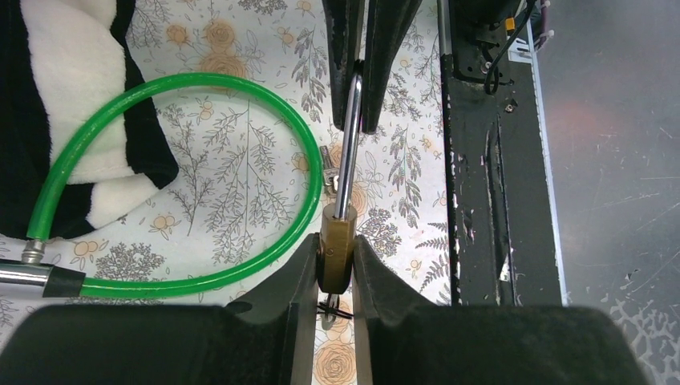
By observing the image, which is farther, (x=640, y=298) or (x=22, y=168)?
(x=640, y=298)

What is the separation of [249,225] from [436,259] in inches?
7.20

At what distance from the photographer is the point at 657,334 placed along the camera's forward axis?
14.97 inches

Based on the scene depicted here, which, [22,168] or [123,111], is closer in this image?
[22,168]

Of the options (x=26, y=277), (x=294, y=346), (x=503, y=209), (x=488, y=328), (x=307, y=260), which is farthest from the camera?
(x=503, y=209)

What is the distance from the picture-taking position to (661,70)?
1.586ft

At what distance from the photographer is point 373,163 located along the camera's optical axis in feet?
1.14

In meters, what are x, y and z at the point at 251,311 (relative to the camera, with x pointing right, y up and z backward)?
(-0.018, -0.023, -0.069)

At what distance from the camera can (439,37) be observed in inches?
16.03

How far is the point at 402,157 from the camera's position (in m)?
0.36

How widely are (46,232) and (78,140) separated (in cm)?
7.0

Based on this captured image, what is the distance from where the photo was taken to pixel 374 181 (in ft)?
1.13

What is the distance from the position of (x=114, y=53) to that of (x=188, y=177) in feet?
0.36

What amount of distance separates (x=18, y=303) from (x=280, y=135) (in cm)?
24.1

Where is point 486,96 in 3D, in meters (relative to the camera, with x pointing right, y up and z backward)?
(0.168, 0.116, -0.398)

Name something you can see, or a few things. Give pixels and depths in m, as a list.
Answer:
- brass padlock (337, 245): 0.115 m
- key (328, 171): 0.332 m

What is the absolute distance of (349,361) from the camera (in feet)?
0.98

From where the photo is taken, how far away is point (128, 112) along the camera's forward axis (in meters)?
0.28
